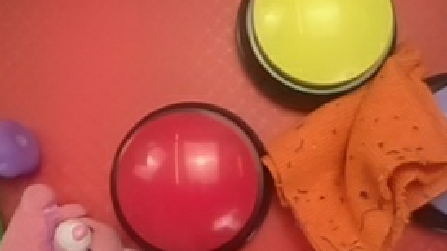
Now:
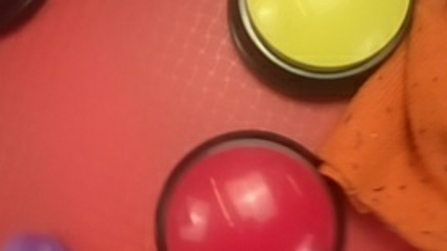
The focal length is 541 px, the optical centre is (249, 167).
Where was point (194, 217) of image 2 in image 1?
[150, 160]
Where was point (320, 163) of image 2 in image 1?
[264, 154]
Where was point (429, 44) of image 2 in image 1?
[384, 92]
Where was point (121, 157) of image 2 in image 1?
[110, 89]
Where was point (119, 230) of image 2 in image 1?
[87, 147]
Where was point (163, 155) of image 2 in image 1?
[144, 101]
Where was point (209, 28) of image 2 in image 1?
[220, 14]
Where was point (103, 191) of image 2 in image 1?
[85, 111]
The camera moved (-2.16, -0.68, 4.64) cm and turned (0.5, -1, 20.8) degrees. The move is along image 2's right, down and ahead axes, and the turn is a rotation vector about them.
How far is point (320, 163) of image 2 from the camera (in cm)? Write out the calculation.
In image 1: (264, 154)
Lens distortion: small
Corrected for the turn = (264, 154) rotated by (-0.5, 1, -20.8) degrees = (268, 152)
Parallax in x = 268 - 320 = -52 px
Pixels from centre = 268 - 249 = 19 px
Depth = (focal length · move right - pixels from centre · move ahead) / parallax = (541 · (-2.16) - 19 · 4.64) / (-52) = (-1168.56 - 88.16) / (-52) = -1256.72 / (-52) = 24.2 cm
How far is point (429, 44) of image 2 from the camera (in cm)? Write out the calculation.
In image 1: (384, 92)
Lens distortion: small
Corrected for the turn = (384, 92) rotated by (-0.5, 1, -20.8) degrees = (359, 52)
Parallax in x = 359 - 429 = -70 px
Pixels from centre = 359 - 249 = 110 px
Depth = (focal length · move right - pixels from centre · move ahead) / parallax = (541 · (-2.16) - 110 · 4.64) / (-70) = (-1168.56 - 510.4) / (-70) = -1678.96 / (-70) = 24.0 cm
